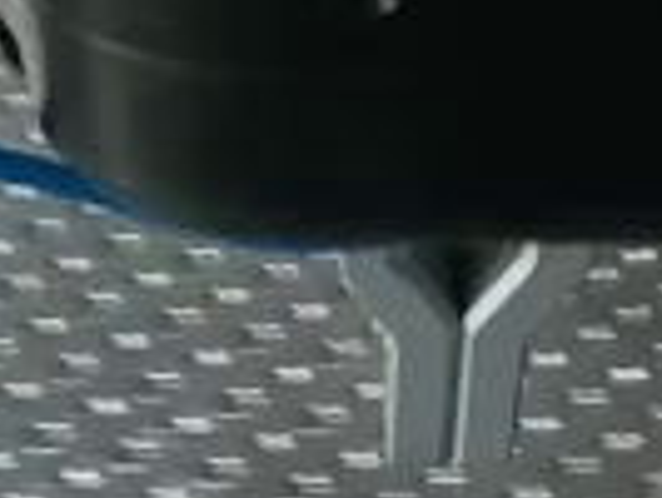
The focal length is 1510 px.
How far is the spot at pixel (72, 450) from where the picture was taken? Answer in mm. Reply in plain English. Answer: The depth is 337 millimeters.
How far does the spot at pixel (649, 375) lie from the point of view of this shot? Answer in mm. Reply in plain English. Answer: Looks like 368 millimeters.
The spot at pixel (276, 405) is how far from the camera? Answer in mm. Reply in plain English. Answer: 351 millimeters.
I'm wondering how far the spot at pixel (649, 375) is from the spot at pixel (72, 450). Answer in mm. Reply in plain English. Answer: About 140 millimeters, straight-line.
